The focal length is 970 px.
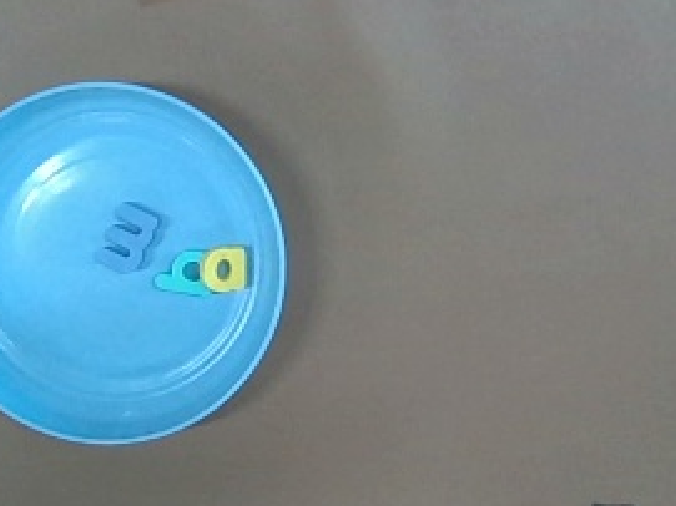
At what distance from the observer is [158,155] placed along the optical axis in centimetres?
53.7

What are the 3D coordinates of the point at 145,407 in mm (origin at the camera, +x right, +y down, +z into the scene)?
(-107, 85, 552)

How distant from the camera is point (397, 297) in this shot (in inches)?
21.63

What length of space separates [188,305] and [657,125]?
280mm

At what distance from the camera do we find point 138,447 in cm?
57.0

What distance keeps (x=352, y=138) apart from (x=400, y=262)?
0.075 metres

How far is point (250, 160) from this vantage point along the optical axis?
0.516 metres

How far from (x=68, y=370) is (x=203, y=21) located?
21.0 cm

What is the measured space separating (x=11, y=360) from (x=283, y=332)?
153 mm

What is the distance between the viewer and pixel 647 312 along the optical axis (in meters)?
0.545

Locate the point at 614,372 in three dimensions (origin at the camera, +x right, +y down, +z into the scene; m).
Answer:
(0.157, 0.067, 0.551)

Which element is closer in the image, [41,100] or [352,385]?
[41,100]

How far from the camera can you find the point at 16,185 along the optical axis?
540 millimetres

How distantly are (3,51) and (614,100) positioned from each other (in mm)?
341

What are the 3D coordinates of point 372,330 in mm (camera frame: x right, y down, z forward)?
(20, 43, 553)

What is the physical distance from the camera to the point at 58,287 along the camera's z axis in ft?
1.809

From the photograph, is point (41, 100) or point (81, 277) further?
point (81, 277)

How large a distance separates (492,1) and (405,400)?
0.230 meters

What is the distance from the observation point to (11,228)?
0.547 m

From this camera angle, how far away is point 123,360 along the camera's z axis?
556 millimetres
